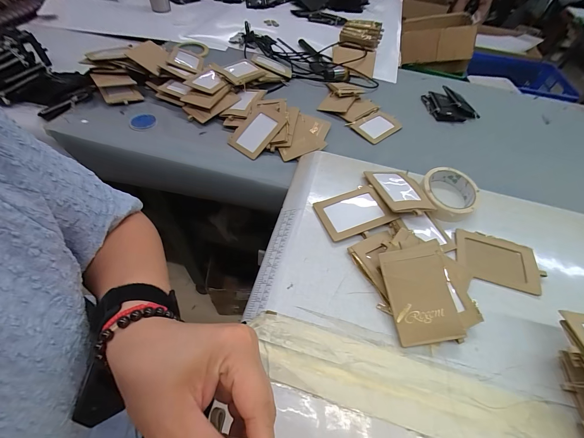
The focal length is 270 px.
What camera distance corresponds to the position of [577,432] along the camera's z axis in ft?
0.895

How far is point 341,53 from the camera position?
78.2 centimetres

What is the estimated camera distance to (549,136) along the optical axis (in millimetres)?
696

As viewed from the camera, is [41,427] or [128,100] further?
[128,100]

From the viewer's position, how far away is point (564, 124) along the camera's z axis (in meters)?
0.705

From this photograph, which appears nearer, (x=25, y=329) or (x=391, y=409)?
(x=25, y=329)

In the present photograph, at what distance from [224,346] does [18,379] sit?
0.138 m

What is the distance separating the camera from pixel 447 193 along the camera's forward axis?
0.469 metres

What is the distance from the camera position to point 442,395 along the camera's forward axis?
0.935ft

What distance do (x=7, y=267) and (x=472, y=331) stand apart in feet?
1.475

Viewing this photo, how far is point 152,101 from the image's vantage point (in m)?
0.595

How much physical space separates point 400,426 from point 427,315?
116 millimetres

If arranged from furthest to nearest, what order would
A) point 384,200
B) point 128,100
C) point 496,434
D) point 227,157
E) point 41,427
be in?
1. point 128,100
2. point 227,157
3. point 384,200
4. point 496,434
5. point 41,427

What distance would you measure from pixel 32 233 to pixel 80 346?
9.9 centimetres

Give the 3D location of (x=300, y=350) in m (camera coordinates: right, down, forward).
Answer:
(0.010, 0.147, 0.300)

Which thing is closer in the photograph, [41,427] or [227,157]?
[41,427]

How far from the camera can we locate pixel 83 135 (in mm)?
512

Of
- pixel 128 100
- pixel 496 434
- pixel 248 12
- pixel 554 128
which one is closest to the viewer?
pixel 496 434

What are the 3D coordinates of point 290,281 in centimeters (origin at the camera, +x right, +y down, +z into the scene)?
(-0.1, 8.1, 34.4)

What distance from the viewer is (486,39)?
1.773m

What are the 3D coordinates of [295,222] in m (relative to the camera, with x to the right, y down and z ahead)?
(0.006, 0.005, 0.403)

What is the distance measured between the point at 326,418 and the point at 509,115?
84.8 cm

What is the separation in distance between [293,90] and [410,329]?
0.629m
